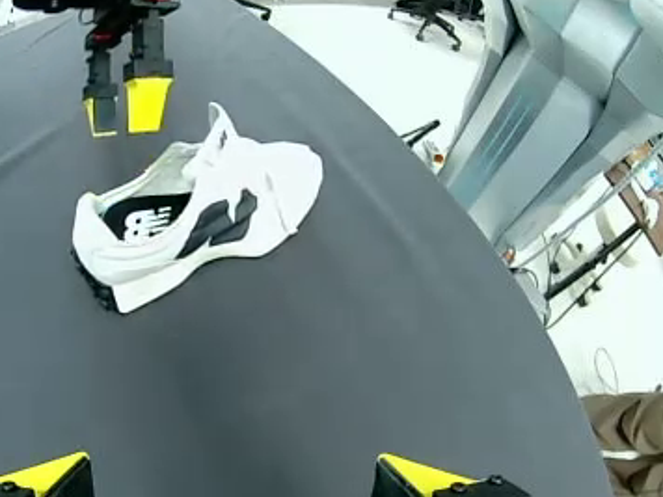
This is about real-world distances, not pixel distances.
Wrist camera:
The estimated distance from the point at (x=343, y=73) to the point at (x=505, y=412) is 208.2 centimetres.
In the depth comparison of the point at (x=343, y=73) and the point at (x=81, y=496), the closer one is the point at (x=81, y=496).
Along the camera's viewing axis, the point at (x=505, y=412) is 40.6 centimetres out.
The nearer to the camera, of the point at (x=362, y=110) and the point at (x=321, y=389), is the point at (x=321, y=389).
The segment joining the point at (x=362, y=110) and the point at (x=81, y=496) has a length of 64.5 centimetres.
